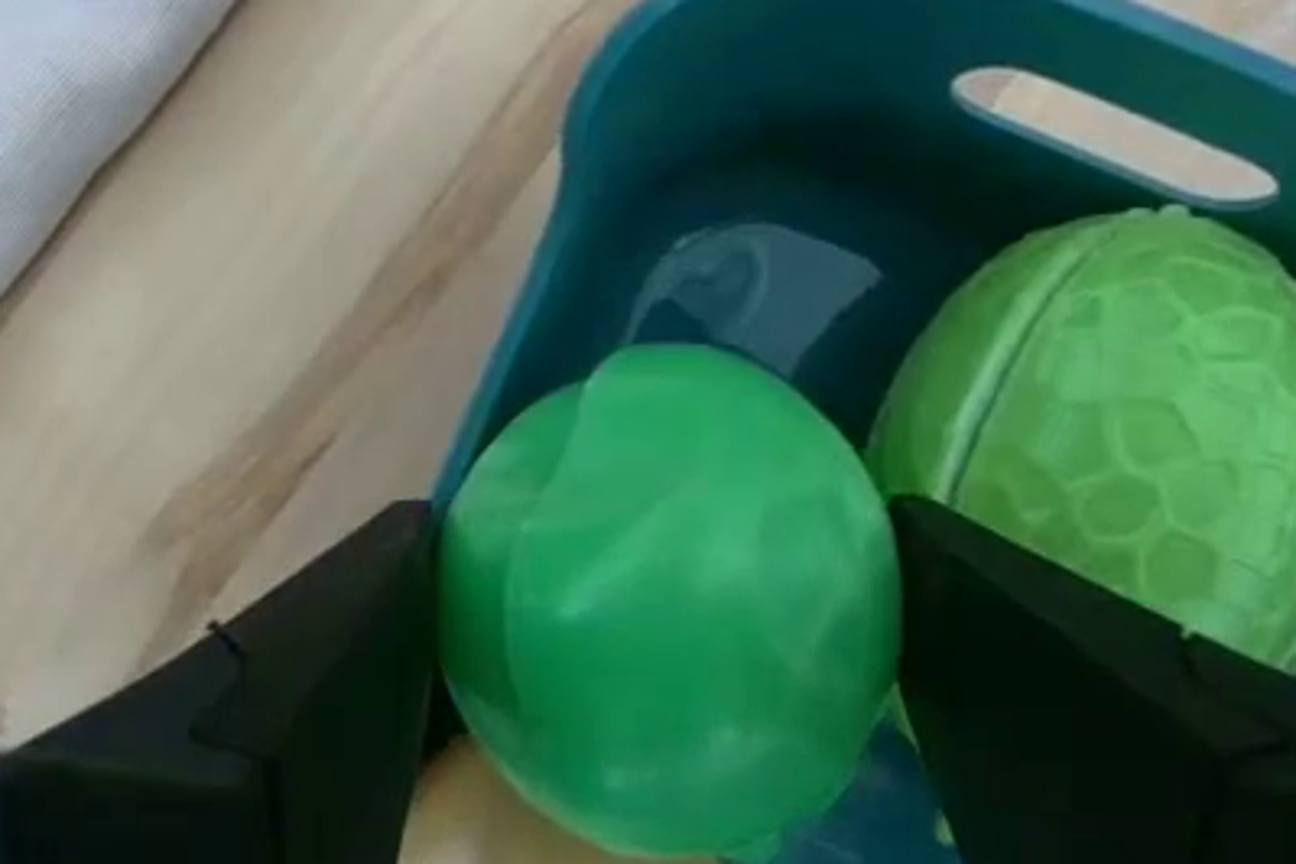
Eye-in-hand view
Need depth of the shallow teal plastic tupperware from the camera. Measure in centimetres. 13.5
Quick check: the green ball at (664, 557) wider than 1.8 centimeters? yes
